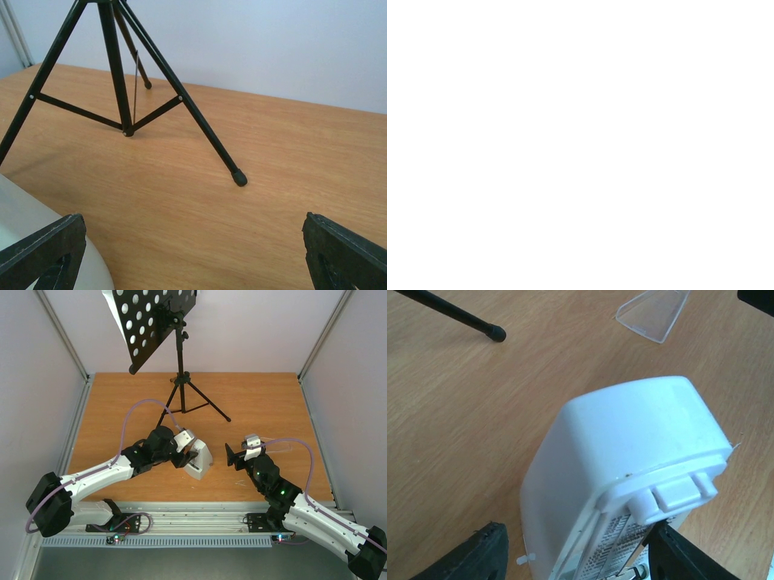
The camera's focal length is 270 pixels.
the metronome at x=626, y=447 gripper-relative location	Right by 11 mm; up by 45 mm; back by 17 mm.
